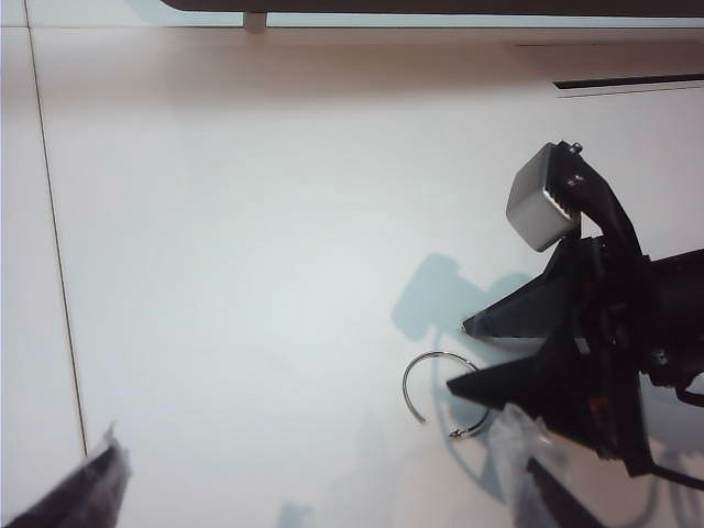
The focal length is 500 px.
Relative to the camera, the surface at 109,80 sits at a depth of 0.411 meters.
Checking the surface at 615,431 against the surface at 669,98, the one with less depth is the surface at 615,431.
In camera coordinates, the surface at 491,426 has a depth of 0.294 meters.
